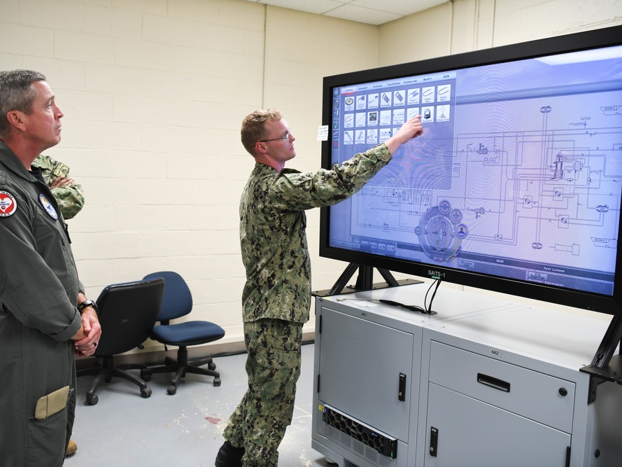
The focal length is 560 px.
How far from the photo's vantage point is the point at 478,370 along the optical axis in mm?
2114

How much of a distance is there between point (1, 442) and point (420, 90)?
2.05 m

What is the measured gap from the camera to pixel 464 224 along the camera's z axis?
2.35m

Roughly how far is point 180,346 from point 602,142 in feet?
10.0

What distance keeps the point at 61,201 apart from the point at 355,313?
1.84m

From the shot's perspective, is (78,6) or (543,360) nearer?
(543,360)

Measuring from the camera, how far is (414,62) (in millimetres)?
2458

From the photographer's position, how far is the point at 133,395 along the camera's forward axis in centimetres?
378

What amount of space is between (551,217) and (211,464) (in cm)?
203

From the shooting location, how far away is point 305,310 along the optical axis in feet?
8.23

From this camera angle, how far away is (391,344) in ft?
8.00

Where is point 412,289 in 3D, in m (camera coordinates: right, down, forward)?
(0.55, 0.30, 3.05)

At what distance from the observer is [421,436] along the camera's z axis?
2.32 meters

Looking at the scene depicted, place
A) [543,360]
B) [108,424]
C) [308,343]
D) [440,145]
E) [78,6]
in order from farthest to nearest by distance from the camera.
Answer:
[308,343] > [78,6] > [108,424] > [440,145] > [543,360]

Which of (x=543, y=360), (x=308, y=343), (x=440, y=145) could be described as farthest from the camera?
(x=308, y=343)

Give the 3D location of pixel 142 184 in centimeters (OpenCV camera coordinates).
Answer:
(-130, -38, 430)

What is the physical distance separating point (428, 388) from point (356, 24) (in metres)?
3.90

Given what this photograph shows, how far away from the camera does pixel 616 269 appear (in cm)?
189

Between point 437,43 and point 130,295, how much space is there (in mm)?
3181

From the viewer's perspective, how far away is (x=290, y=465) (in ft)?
9.41

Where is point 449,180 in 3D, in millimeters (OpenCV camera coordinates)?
(584, -225, 2384)

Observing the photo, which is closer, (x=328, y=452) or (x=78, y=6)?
(x=328, y=452)

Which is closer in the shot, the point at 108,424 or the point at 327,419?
the point at 327,419
